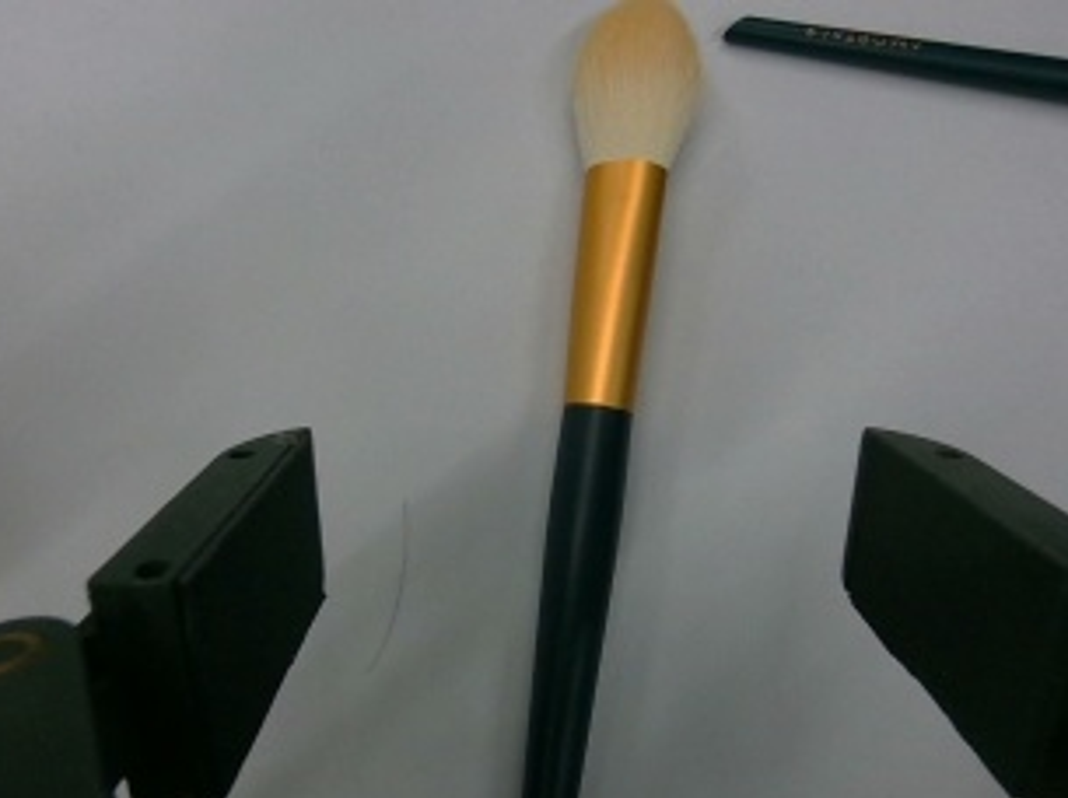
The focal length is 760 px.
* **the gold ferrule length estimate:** 4.6 cm.
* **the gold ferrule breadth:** 1.4 cm.
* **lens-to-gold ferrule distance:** 14.2 cm.
